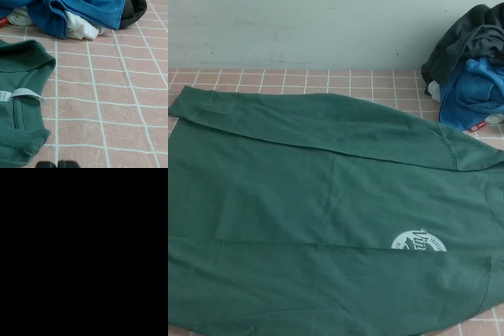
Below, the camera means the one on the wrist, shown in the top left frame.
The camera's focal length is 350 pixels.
<question>How far does the camera sit from point column 150, row 82 (millimetres)?</question>
<answer>about 469 mm</answer>
<question>So how much further back is point column 1, row 72 than the collar at pixel column 23, row 132, then (millimetres)?</question>
<answer>about 88 mm</answer>
<question>In terms of distance from the camera, does point column 119, row 84 exceed point column 148, row 55?</question>
<answer>nope</answer>
<question>What's the camera depth reading for point column 88, row 131 (millimetres)?</question>
<answer>about 368 mm</answer>
<question>How far into the scene is point column 76, row 12, counting from the camera (millimetres)?</question>
<answer>about 534 mm</answer>
<question>From the camera, how far is point column 120, row 27 (millimetres)?</question>
<answer>about 605 mm</answer>
